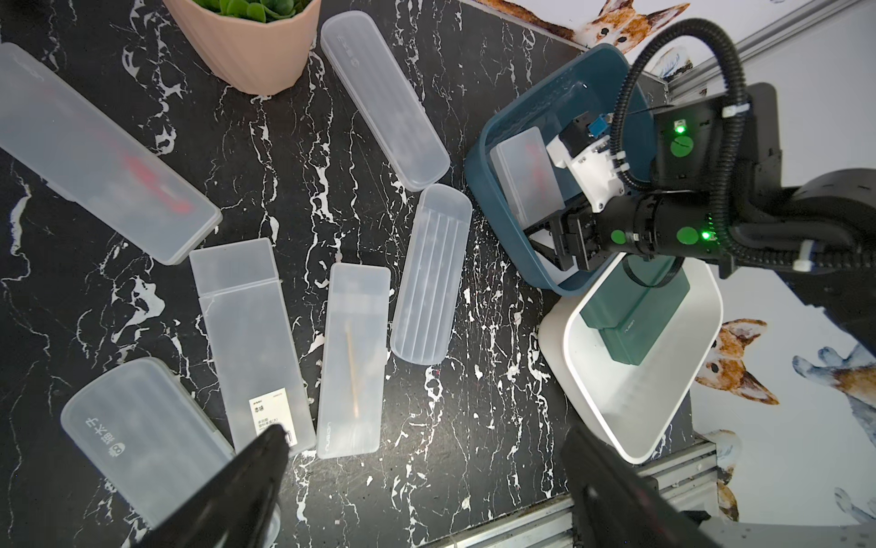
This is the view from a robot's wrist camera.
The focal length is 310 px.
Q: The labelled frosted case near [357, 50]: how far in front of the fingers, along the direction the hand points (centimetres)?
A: around 38.7cm
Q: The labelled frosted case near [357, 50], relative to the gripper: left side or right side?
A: left
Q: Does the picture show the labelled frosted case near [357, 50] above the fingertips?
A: yes
